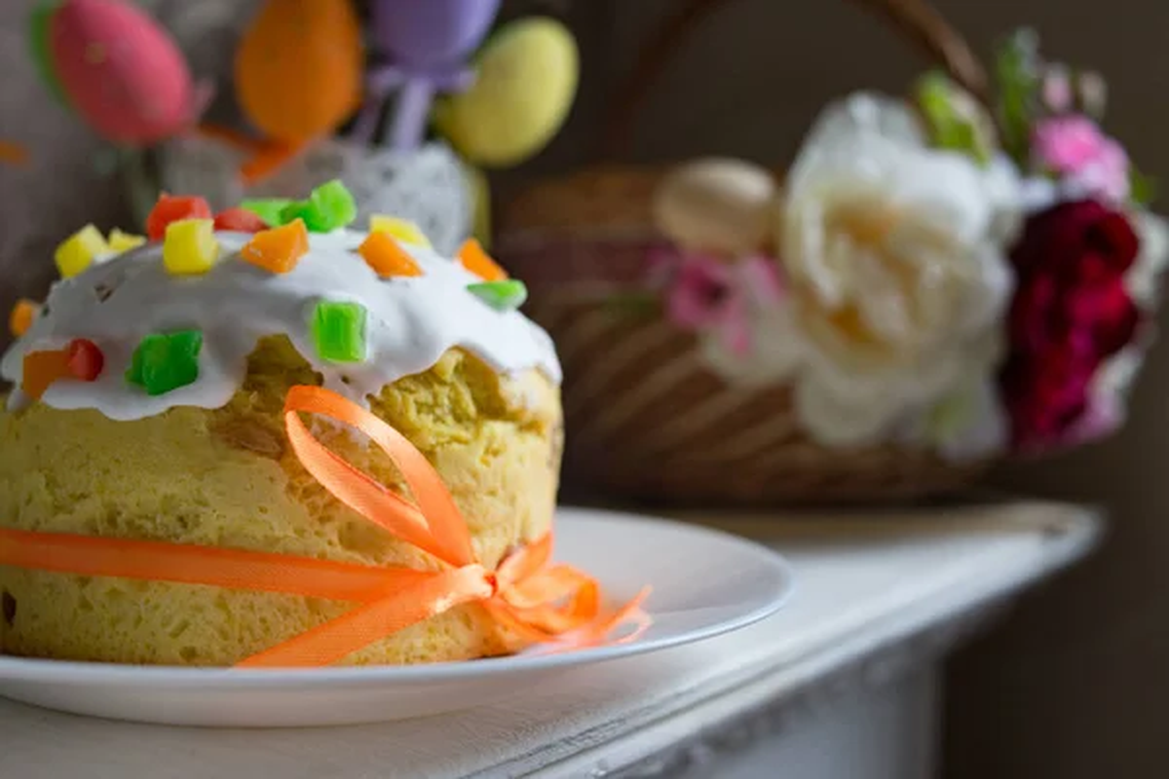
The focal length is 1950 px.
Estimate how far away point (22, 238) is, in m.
0.632
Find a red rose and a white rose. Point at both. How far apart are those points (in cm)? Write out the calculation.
Red rose: pixel (1066, 316), depth ≈ 65.5 cm
White rose: pixel (895, 275), depth ≈ 64.3 cm
Gap in the image plane ≈ 6.1 cm
Depth gap = 65.5 − 64.3 = 1.2 cm
Distance = √(gap in the image plane² + depth gap²) = √(6.1² + 1.2²) = 6.2 cm
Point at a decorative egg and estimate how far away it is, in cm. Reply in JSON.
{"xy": [513, 94], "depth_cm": 62.8}
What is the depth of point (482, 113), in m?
0.635
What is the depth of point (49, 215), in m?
0.643
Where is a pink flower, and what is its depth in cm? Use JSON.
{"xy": [719, 296], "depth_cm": 66.7}
